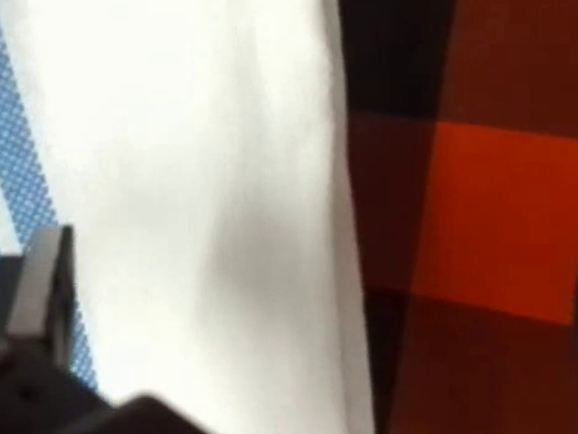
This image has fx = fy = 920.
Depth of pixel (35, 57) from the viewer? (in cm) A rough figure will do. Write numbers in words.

nineteen centimetres

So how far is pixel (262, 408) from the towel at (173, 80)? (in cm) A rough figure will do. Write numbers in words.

seven centimetres

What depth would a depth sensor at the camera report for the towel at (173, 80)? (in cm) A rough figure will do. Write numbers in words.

eighteen centimetres

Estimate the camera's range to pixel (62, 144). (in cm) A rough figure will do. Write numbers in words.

twenty centimetres

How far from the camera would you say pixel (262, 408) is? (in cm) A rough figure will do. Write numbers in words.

twenty centimetres

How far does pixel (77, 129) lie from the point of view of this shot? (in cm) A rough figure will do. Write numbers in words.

nineteen centimetres

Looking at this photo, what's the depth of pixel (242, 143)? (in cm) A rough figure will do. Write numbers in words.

eighteen centimetres

